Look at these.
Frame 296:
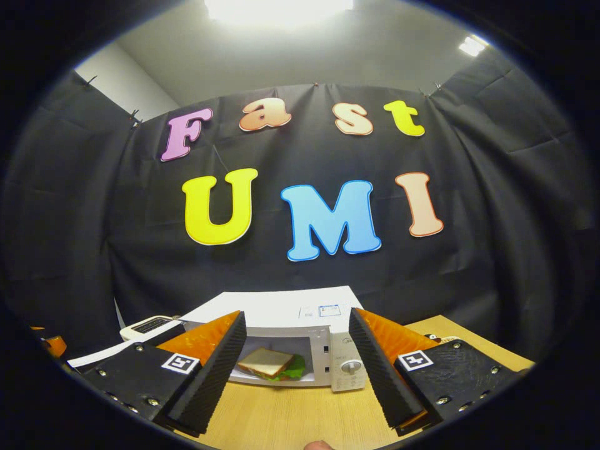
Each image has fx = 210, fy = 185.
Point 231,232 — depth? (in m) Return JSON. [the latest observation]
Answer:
{"value_m": 0.687}
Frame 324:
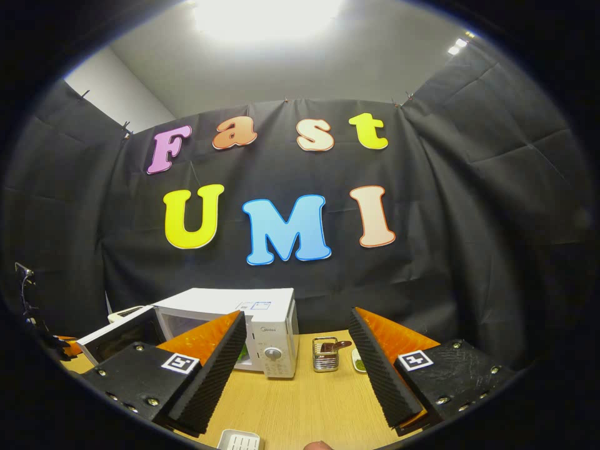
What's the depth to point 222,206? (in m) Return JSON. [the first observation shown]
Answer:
{"value_m": 0.712}
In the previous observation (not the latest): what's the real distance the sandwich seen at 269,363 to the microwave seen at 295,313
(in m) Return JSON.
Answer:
{"value_m": 0.176}
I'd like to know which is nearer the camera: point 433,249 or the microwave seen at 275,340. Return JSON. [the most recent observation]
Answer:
{"value": "microwave seen at 275,340"}
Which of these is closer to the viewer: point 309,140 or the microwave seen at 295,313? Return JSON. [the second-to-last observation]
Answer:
{"value": "microwave seen at 295,313"}
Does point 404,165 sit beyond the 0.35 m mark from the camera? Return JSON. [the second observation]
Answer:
{"value": true}
